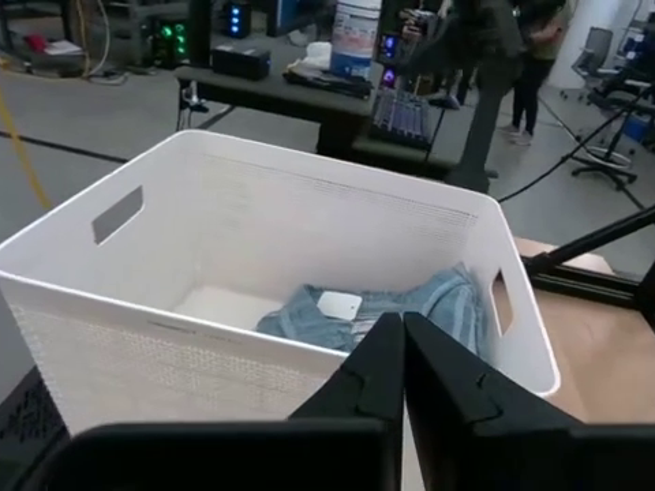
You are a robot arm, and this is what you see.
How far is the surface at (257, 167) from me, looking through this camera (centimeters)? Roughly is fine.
It's roughly 53 cm from the lens.
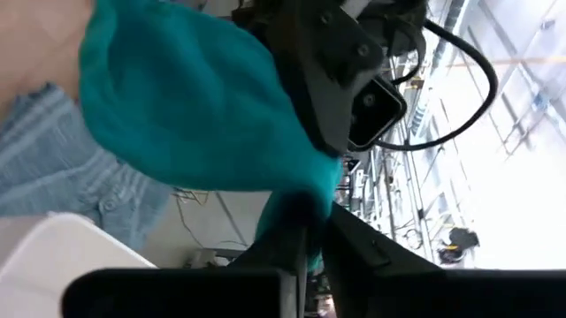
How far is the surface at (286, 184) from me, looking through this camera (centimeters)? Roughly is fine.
It's roughly 10 cm from the lens.
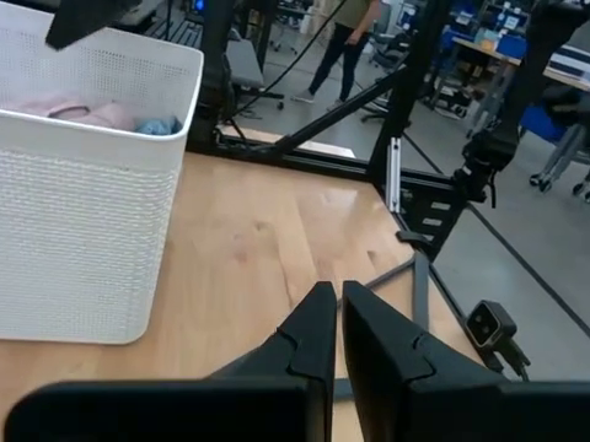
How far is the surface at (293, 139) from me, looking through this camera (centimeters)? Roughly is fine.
It's roughly 77 cm from the lens.
